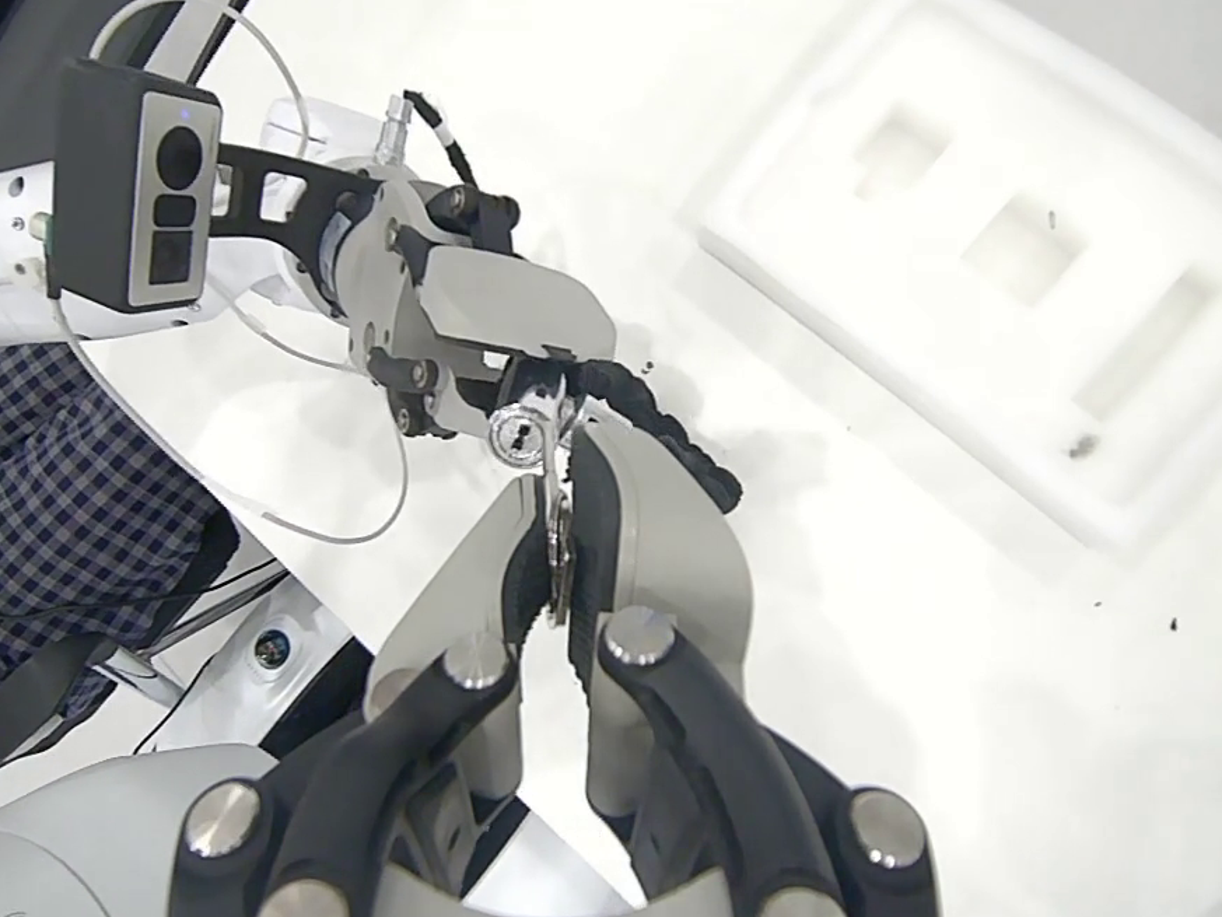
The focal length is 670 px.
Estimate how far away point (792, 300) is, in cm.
41.0
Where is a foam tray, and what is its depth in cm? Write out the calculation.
Location: (773, 179)
Edges: (911, 406), (1150, 101)
Apparent size = √((1150 − 911)² + (406 − 101)²) = 387 px
Real size ≈ 21.9 cm
Depth = focal length × real size / apparent size = 670 × 21.9 / 387 = 37.9 cm
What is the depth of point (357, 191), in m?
0.28
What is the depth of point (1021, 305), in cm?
37.2
